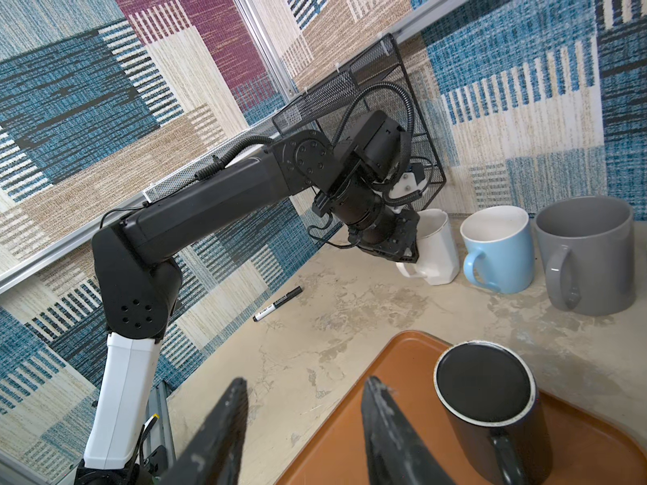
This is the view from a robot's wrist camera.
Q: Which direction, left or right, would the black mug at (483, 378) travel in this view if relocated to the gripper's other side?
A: Left
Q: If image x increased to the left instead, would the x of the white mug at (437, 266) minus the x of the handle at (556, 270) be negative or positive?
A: Positive
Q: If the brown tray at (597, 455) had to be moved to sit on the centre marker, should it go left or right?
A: Left
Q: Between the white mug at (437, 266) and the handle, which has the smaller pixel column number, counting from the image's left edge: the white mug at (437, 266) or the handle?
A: The white mug
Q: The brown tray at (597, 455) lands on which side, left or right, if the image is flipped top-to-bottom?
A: Right
